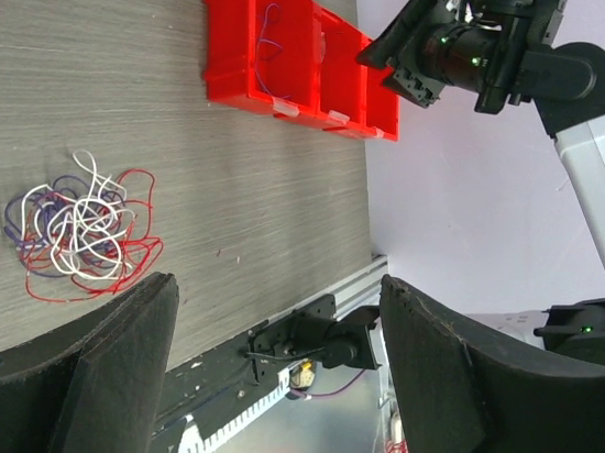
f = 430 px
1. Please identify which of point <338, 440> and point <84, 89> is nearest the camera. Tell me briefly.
Point <84, 89> is closer.
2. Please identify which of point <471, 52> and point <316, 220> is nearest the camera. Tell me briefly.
Point <471, 52> is closer.
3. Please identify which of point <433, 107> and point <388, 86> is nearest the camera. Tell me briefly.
Point <388, 86> is closer.
